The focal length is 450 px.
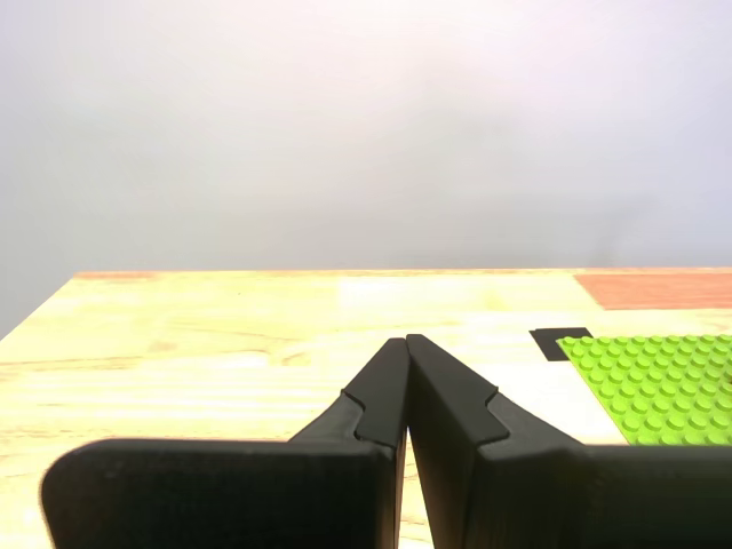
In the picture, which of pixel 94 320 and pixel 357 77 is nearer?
pixel 94 320

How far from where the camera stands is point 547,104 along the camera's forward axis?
3.072 feet

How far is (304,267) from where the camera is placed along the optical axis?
1.081 m

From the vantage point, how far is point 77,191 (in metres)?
0.970

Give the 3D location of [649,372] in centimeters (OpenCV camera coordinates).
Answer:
(22.7, 7.8, 35.4)

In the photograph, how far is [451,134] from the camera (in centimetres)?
95.7

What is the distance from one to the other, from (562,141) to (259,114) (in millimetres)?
649

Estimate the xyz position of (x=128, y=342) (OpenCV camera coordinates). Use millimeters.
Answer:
(-210, 62, 401)

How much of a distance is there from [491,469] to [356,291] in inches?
16.64

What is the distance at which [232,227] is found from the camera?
3.364 feet

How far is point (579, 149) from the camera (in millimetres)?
981

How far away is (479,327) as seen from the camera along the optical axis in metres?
0.416

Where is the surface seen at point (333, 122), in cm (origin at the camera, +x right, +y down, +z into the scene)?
(-6.1, -31.3, 93.3)

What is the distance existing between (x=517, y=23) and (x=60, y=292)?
2.931 feet

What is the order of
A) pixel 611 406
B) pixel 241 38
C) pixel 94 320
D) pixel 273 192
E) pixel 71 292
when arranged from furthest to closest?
pixel 273 192
pixel 241 38
pixel 71 292
pixel 94 320
pixel 611 406

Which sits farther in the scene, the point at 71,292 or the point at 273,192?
the point at 273,192

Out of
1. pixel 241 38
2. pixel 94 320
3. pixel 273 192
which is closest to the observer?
pixel 94 320

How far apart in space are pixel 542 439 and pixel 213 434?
290mm

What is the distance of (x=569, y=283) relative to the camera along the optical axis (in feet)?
1.624

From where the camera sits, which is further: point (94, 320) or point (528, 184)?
point (528, 184)

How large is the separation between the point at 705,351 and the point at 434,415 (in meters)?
0.413

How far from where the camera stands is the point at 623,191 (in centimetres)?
102.9

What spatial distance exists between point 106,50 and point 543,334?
92.5 cm
